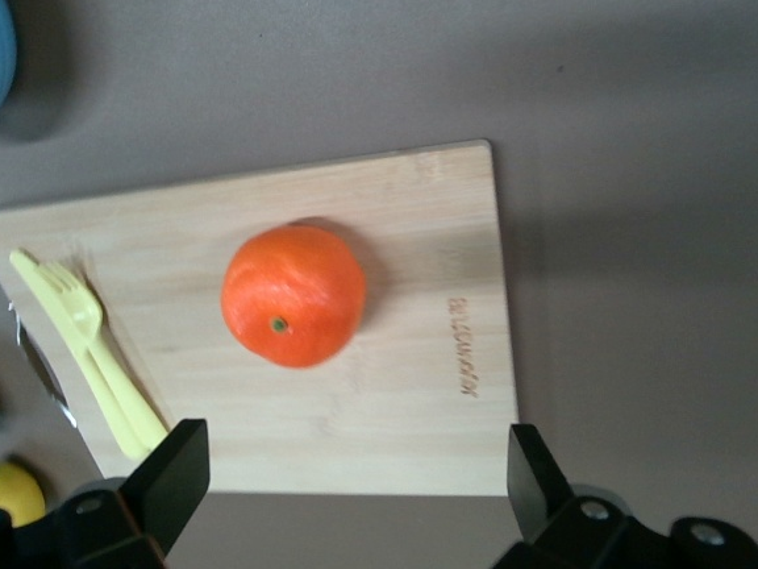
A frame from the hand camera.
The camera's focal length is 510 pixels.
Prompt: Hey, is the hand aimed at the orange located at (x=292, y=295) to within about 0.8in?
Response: no

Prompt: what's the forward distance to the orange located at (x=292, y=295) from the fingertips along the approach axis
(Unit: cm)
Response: 7.9cm

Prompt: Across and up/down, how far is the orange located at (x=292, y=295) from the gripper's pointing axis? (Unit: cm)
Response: left 3.6cm / up 3.8cm

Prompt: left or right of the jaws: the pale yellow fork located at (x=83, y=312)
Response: left

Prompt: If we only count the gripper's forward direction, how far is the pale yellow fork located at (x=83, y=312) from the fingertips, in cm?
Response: 16.9cm

